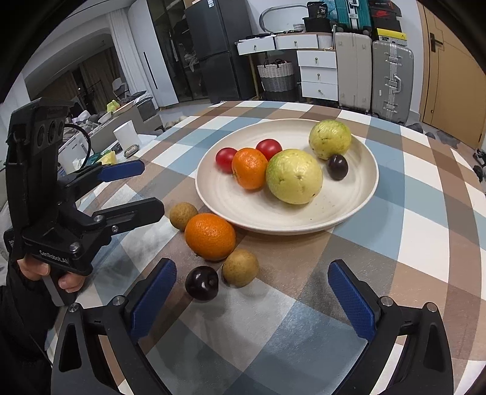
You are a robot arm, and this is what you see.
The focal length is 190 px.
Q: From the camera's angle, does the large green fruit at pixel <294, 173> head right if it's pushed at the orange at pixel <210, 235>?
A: No.
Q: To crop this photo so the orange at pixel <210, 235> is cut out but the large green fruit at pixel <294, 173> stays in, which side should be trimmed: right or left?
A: Left.
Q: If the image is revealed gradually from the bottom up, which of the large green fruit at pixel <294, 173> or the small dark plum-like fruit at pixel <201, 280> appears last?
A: The large green fruit.
